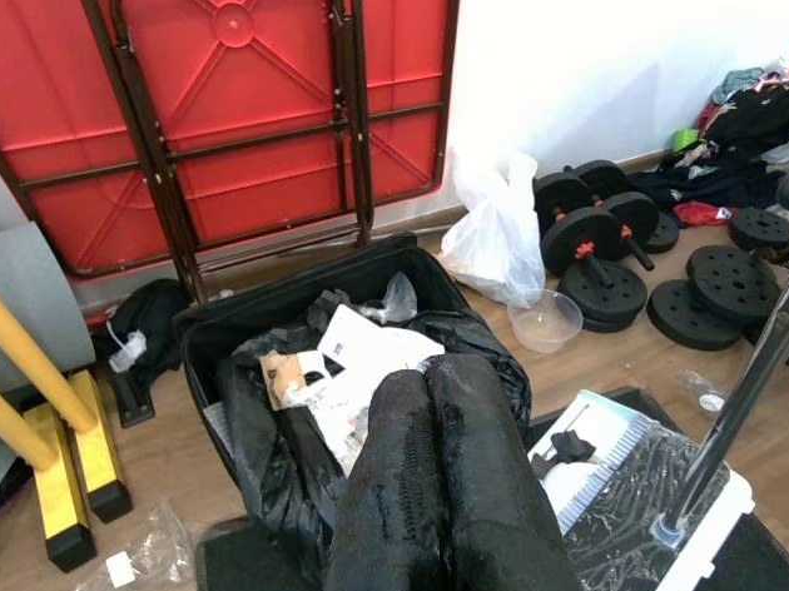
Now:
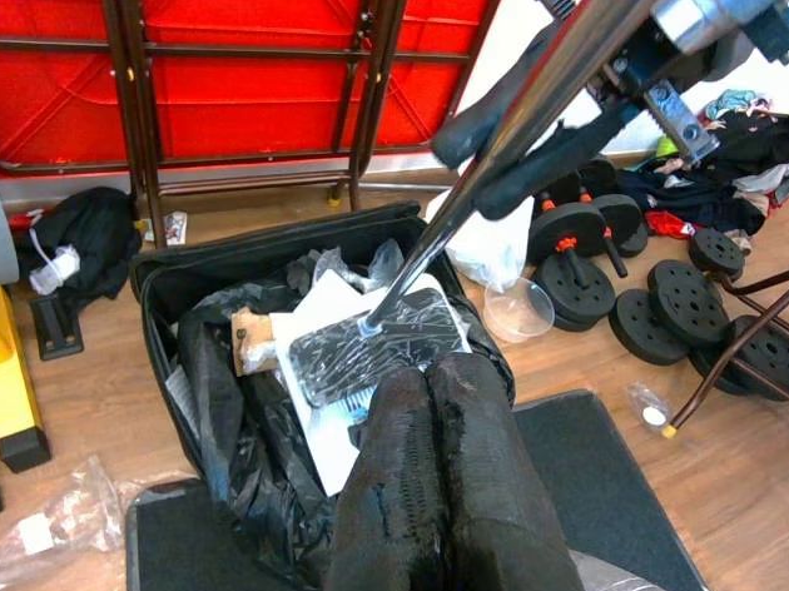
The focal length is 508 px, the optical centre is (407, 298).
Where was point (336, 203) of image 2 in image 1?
hidden
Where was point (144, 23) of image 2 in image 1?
[164, 138]
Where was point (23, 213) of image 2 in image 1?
[102, 312]
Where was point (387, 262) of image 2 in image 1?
[398, 292]
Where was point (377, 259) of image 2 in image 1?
[389, 292]
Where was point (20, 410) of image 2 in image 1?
[104, 467]
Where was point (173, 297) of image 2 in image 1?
[211, 349]
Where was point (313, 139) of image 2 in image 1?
[322, 203]
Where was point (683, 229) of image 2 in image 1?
[717, 215]
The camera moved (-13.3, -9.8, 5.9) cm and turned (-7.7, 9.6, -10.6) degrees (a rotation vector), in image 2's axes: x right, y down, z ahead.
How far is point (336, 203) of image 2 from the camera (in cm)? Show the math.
In image 1: hidden, so can't triangulate
Depth by eye: about 121.7 cm
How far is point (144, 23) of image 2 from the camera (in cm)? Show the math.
In image 1: (164, 138)
Lens distortion: small
Without the rotation = (164, 138) rotated by (7.7, -9.6, 10.6) degrees = (77, -21)
Disparity in x = 77 - 144 = -67 px
Pixels from centre = 77 - 407 = -330 px
Depth = (focal length * move right - pixels from centre * move ahead) / disparity = (508 * (-13.3) - (-330) * 5.9) / (-67) = (-6756.4 - (-1947)) / (-67) = -4809.4 / (-67) = 71.8 cm
